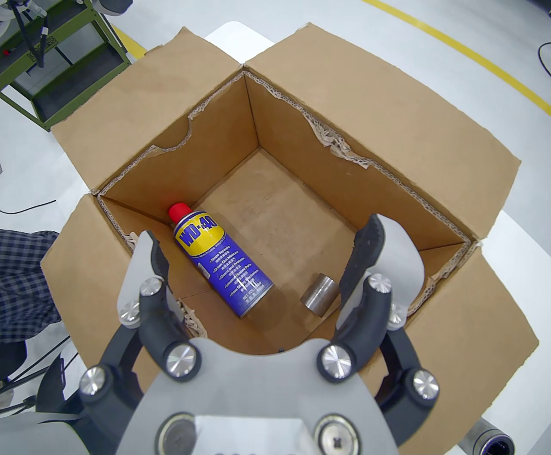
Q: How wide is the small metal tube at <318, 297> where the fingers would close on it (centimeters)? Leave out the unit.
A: 3.7
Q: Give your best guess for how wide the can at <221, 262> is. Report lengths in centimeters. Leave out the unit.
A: 6.1
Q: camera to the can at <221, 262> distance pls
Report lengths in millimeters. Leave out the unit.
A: 273
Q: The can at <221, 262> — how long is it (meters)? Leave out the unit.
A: 0.160
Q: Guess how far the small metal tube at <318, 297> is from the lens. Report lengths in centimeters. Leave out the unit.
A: 27.9
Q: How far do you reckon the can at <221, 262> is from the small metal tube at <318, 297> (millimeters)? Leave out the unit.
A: 140
